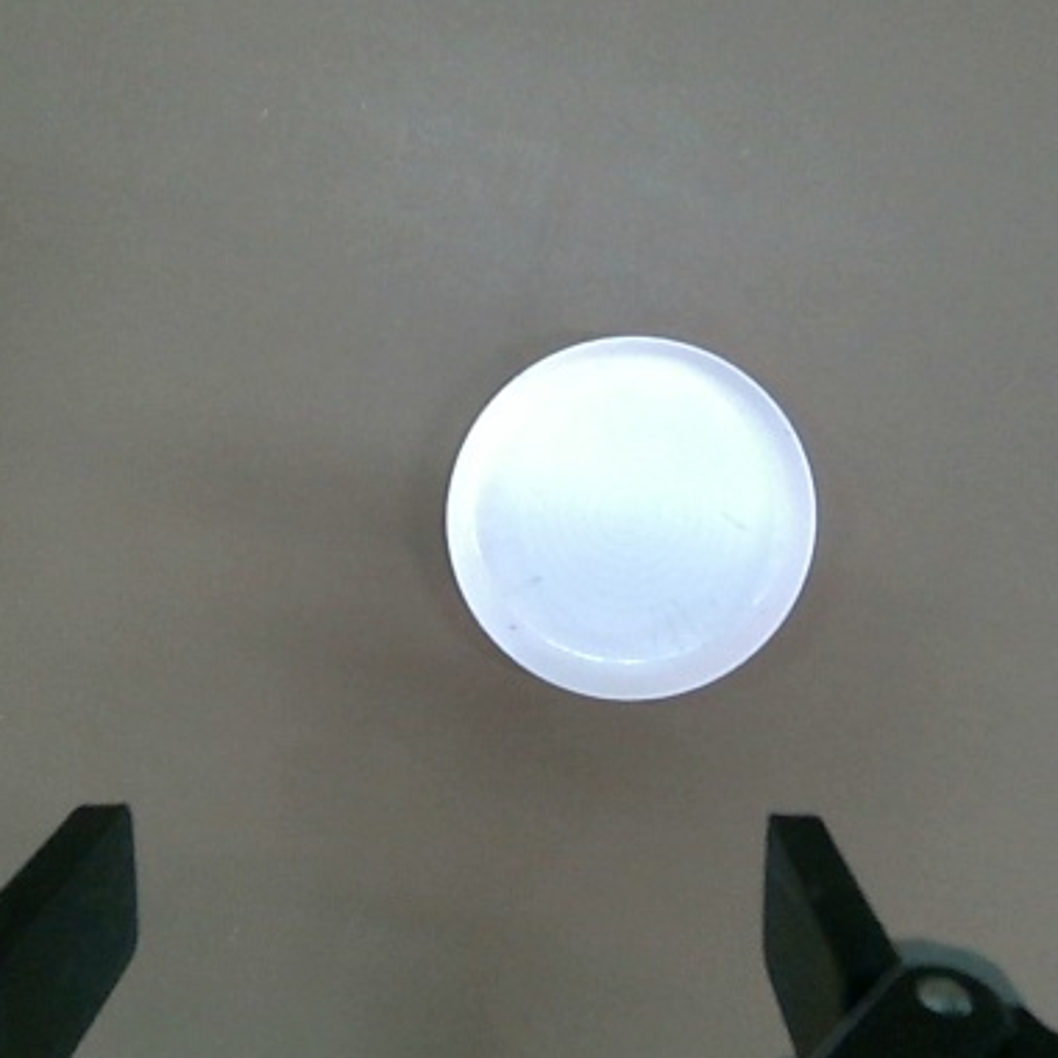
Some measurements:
Question: Looking at the picture, what's the actual width of the plate at (630, 519)? Give it in centimeters. Roughly is fine. Say it as you would aloud.
Answer: nineteen centimetres

